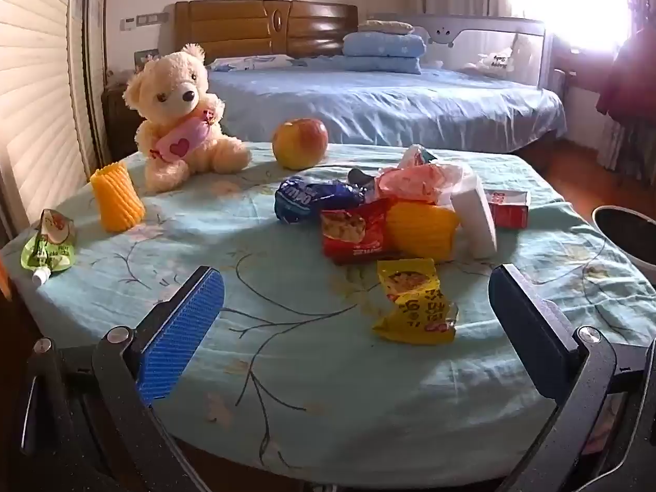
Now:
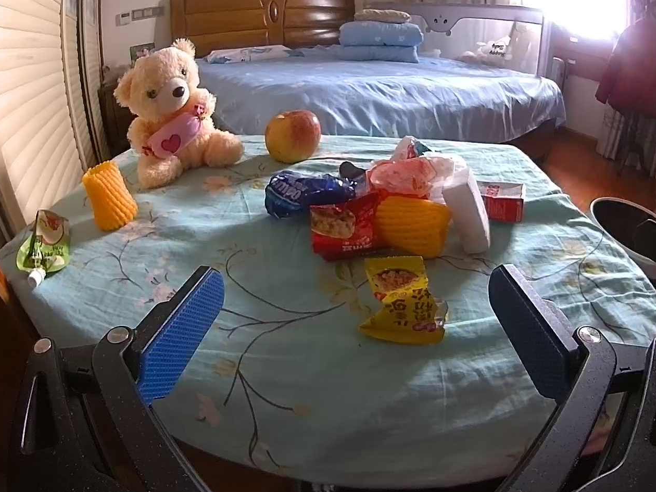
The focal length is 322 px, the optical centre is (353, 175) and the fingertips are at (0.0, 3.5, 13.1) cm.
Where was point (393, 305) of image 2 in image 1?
[407, 305]
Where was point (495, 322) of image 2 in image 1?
[498, 323]
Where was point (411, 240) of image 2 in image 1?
[421, 244]
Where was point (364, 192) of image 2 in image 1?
[374, 198]
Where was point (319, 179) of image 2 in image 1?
[329, 184]
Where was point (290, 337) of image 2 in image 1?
[303, 337]
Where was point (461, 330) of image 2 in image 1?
[471, 331]
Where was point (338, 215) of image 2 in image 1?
[348, 220]
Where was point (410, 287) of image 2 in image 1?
[422, 288]
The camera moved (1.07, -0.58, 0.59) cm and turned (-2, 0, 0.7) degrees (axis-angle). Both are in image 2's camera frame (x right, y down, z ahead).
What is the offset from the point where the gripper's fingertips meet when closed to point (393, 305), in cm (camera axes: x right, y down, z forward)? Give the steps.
Same point in image 1: (407, 305)
Lens distortion: small
With the camera's turn undone = (407, 305) rotated by (2, 0, -0.7) degrees = (408, 291)
Shift in x = 408 - 393 = 15 px
Pixels from centre = 408 - 353 = 55 px
Depth = (focal length * move right - pixels from centre * move ahead) / shift = (322 * 1.07 - 55 * 0.59) / 15 = (344.54 - 32.45) / 15 = 312.09 / 15 = 20.8 cm
Right of the camera ~ 2.8 cm
Down from the camera ~ 9.0 cm
From the fingertips = (right, down, depth) - fingertips = (2.8, 9.0, 20.8) - (0.0, 3.5, 13.1) = (2.8, 5.5, 7.7) cm
Between the fingers? no
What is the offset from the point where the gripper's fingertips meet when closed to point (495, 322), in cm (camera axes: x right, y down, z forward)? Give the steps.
Same point in image 1: (498, 323)
Lens distortion: too large to triangulate
Depth ~ 22.0 cm
Right of the camera ~ 11.4 cm
Down from the camera ~ 11.8 cm
From the fingertips = (right, down, depth) - fingertips = (11.4, 11.8, 22.0) - (0.0, 3.5, 13.1) = (11.4, 8.3, 8.9) cm
Between the fingers? no
